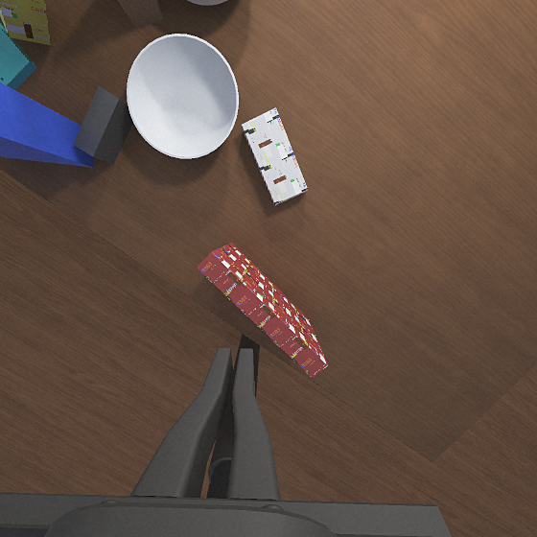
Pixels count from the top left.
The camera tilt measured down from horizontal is 79°.
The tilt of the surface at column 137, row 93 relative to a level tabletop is 58°.
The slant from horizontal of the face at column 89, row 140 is 0°.
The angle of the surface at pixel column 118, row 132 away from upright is 0°.
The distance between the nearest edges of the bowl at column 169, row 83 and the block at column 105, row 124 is 9 mm.
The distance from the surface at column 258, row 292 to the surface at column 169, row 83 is 356 mm.
